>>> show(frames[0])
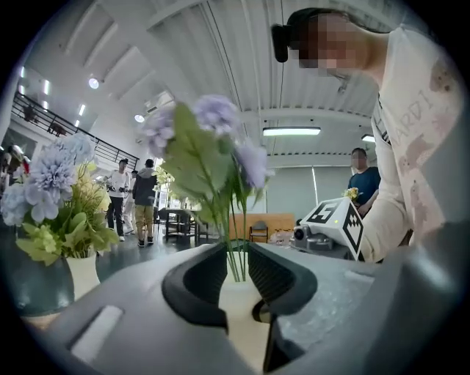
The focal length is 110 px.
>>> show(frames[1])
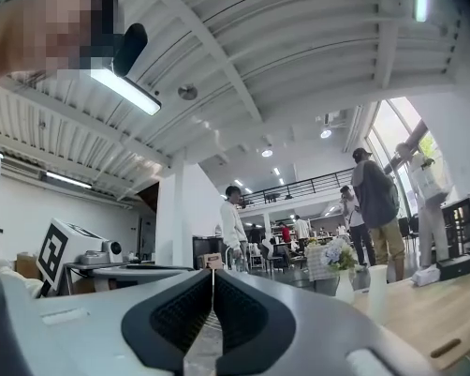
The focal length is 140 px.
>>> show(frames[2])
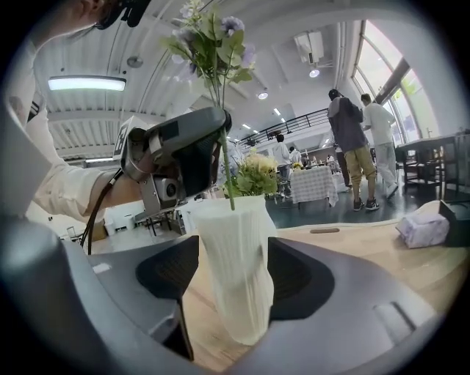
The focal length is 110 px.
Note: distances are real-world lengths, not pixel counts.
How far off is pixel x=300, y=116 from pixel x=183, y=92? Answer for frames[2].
6.08 metres

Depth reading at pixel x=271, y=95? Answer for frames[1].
1.75 metres

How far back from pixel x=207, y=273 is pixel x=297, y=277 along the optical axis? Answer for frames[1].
2.50 metres

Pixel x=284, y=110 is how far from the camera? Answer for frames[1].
1.85 metres

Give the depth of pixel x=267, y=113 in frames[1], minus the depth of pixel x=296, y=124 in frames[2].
-3.42 metres

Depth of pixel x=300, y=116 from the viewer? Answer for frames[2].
5.01 metres

